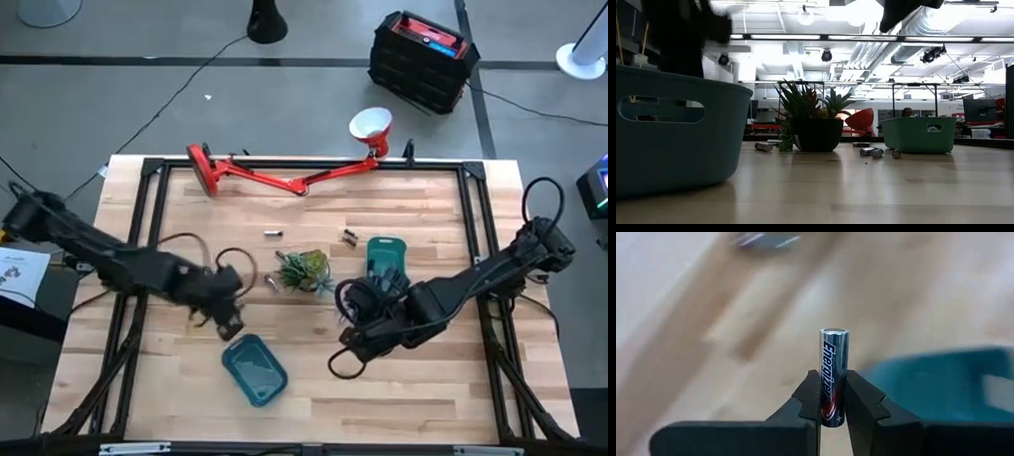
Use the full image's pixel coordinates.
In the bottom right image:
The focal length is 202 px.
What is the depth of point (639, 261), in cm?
16.3
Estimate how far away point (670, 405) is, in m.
0.173
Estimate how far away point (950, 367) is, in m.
0.247
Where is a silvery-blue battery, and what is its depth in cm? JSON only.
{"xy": [833, 375], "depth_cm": 9.2}
